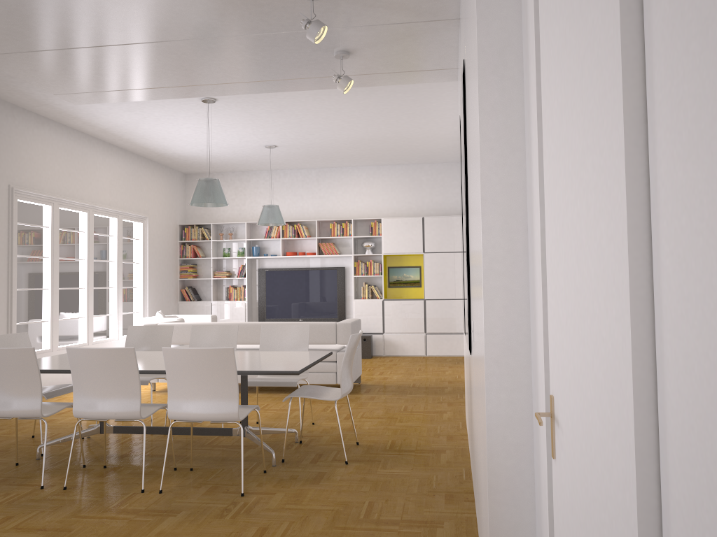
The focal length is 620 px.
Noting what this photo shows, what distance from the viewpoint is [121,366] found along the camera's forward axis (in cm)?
398

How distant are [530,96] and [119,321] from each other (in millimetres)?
8792

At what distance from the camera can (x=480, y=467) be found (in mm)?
2766

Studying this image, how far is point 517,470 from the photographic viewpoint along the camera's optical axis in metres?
2.20

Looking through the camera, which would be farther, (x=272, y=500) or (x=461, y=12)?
(x=461, y=12)

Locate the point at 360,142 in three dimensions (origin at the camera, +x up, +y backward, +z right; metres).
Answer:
(1.76, -9.65, 0.03)

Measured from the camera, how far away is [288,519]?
346 centimetres

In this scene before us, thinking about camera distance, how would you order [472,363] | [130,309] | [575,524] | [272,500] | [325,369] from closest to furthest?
[575,524] → [472,363] → [272,500] → [325,369] → [130,309]

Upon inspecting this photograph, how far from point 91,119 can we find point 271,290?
466 cm

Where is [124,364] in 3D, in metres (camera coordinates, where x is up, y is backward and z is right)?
(-0.70, -3.98, -1.50)

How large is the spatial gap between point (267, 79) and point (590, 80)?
533 cm

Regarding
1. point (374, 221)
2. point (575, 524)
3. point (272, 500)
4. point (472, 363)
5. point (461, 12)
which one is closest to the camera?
point (575, 524)

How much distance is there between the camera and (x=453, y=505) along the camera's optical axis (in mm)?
3647

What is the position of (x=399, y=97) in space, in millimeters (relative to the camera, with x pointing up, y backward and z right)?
(1870, -7340, 484)

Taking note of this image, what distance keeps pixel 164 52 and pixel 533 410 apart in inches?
178

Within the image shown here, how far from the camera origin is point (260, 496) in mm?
3855

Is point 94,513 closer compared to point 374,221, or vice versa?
point 94,513

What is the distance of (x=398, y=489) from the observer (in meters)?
3.94

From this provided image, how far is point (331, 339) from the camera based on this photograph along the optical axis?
24.1 ft

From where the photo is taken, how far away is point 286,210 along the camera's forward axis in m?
11.8

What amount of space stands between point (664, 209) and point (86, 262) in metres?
9.05

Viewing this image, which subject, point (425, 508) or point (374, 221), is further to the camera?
point (374, 221)

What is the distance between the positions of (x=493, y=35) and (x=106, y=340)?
843 cm
